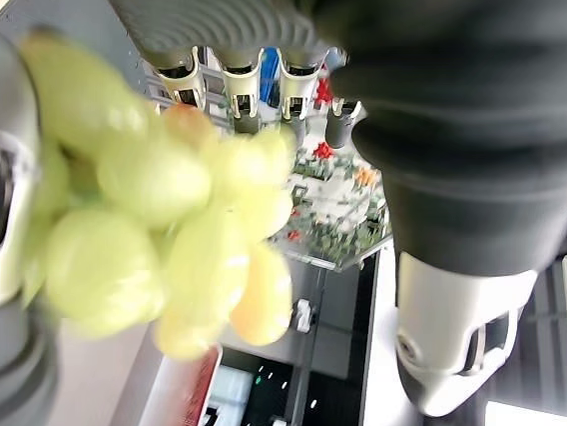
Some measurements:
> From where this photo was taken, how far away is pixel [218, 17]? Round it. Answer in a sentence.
The camera sees pixel [218, 17] at a depth of 3 in.
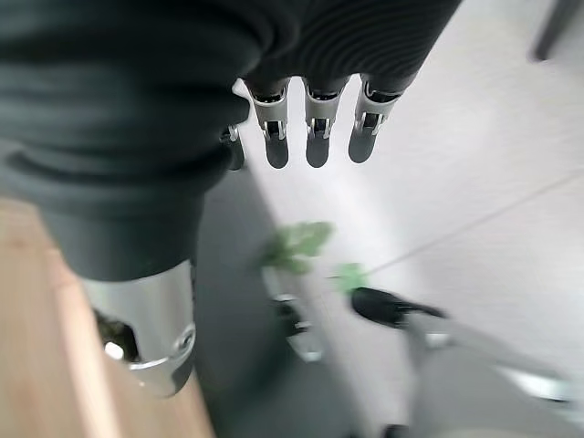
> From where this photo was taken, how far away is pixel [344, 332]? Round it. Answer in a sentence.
The camera sees pixel [344, 332] at a depth of 25 in.
